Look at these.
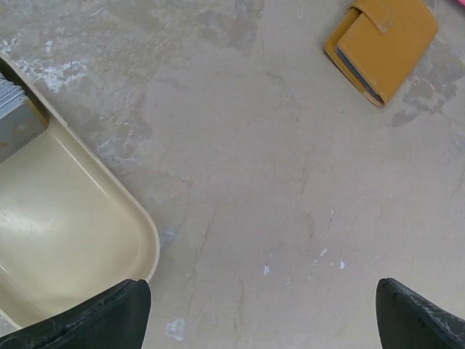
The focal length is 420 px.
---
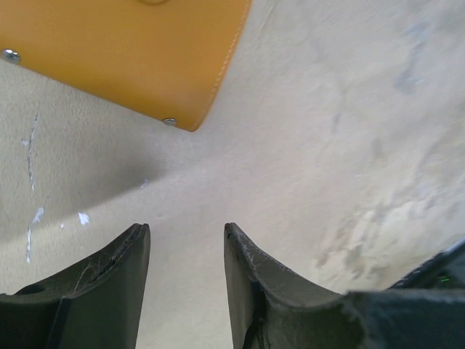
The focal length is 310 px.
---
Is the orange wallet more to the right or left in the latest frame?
left

